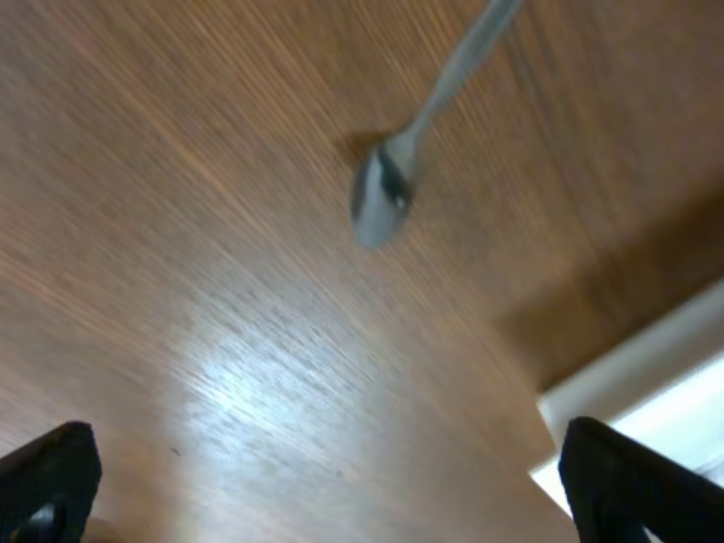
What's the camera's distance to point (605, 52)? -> 7.1 inches
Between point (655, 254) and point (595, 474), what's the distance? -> 7.7 inches
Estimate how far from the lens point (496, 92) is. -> 7.0 inches
